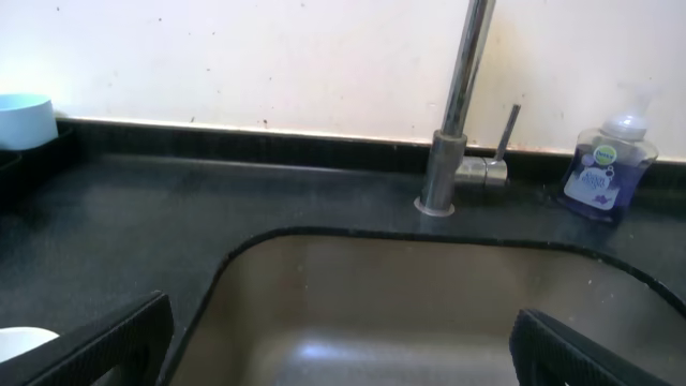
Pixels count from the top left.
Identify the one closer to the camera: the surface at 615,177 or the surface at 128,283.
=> the surface at 128,283
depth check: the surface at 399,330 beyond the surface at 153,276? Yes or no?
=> yes
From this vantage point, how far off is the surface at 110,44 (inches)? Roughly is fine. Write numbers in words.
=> seventeen inches
